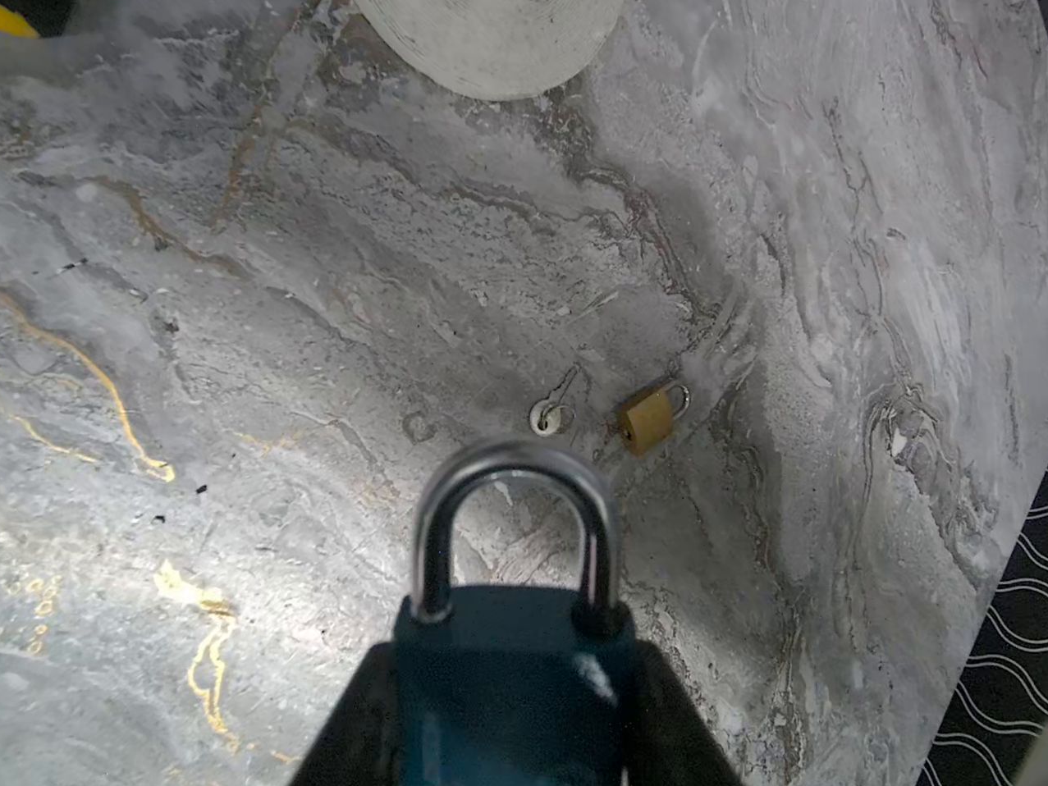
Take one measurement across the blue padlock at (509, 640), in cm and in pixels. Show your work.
Physical size ~ 3.5 cm
Edge pixels: (395, 642), (634, 638)
Size in the image = sqrt((634 - 395)**2 + (642 - 638)**2) = 239 px
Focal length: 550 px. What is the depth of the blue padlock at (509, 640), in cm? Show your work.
Distance = focal length * physical size / size in the image = 550 * 3.5 / 239 = 8.1 cm
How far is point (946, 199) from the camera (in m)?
0.384
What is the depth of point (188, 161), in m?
0.165
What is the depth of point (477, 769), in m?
0.079
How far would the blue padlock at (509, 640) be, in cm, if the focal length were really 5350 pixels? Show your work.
Distance = focal length * physical size / size in the image = 5350 * 3.5 / 239 = 78.3 cm
